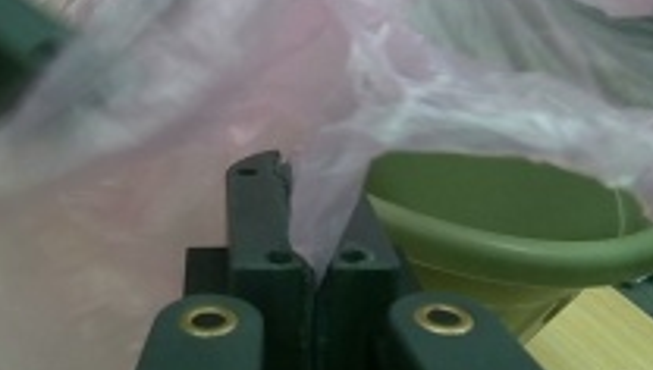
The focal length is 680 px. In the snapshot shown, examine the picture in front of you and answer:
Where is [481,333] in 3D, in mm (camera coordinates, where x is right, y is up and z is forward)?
(15, -15, 71)

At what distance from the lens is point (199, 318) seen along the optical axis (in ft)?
0.231

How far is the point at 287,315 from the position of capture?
80 mm

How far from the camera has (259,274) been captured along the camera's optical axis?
0.255ft

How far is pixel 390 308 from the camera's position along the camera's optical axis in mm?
75

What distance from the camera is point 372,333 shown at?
0.266 feet

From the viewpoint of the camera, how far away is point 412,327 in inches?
2.82

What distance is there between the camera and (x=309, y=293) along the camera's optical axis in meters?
0.082

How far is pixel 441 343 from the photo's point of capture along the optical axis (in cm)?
6.9

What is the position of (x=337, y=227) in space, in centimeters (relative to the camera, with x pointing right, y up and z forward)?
(0.1, -0.5, 9.0)
